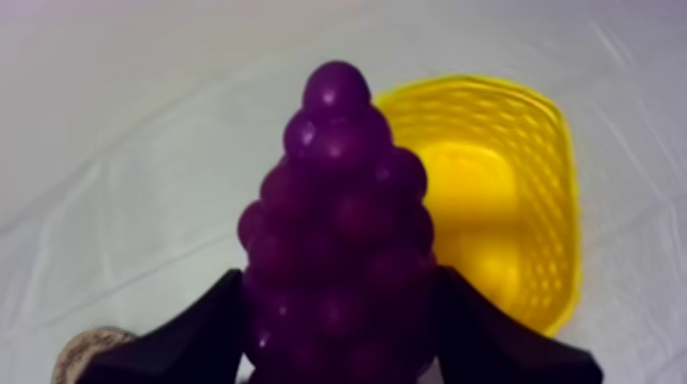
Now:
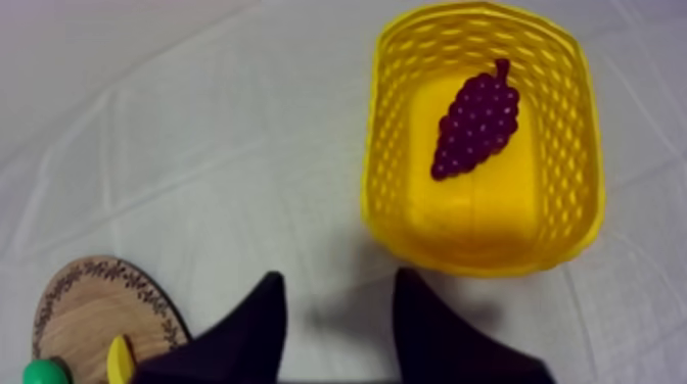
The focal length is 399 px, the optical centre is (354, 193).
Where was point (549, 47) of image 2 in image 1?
[531, 113]
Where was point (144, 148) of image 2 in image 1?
[138, 222]
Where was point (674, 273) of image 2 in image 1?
[659, 314]
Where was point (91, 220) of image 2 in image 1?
[94, 292]
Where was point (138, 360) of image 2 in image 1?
out of view
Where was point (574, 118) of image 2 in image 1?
[555, 187]
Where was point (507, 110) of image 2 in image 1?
moved
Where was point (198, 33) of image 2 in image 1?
[179, 100]
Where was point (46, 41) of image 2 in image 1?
[29, 116]
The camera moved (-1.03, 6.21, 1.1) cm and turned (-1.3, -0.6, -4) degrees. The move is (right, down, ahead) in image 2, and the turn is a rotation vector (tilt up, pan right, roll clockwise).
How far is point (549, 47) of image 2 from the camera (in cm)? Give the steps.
Match in image 1: (531, 113)
Lens distortion: too large to triangulate
Depth ≈ 30.0 cm
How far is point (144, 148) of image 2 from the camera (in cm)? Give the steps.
Match in image 1: (138, 222)
Lens distortion: too large to triangulate
Depth ≈ 43.8 cm
